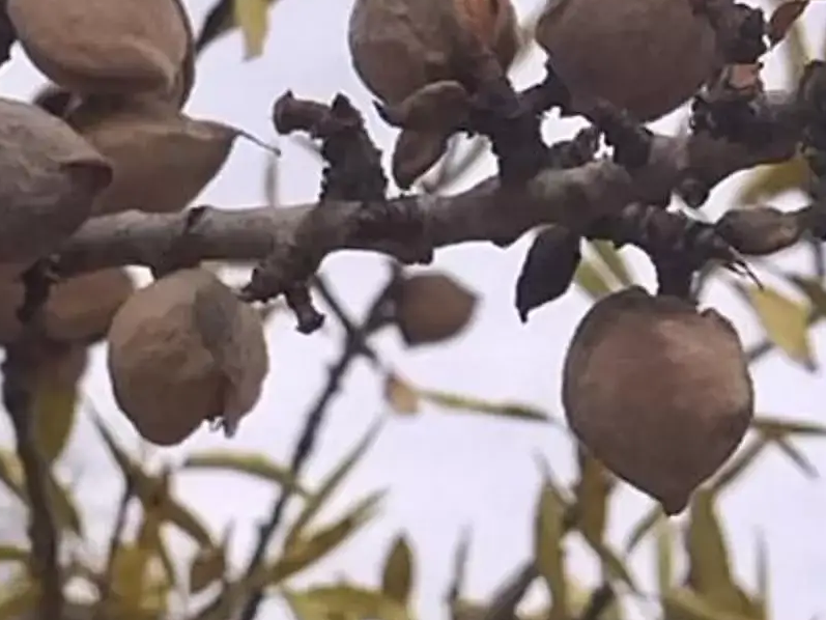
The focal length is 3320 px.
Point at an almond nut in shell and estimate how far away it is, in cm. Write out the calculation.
Pixel: (657, 392)
Endpoints: (614, 292), (698, 491)
Size in pixels = √((698 - 614)² + (491 - 292)²) = 216 px
Actual size ≈ 3.3 cm
Distance from the camera = focal length · actual size / size in pixels = 3320 · 3.3 / 216 = 50.7 cm
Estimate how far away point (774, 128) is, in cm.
47.4
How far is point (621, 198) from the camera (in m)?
0.488
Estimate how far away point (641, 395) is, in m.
0.511
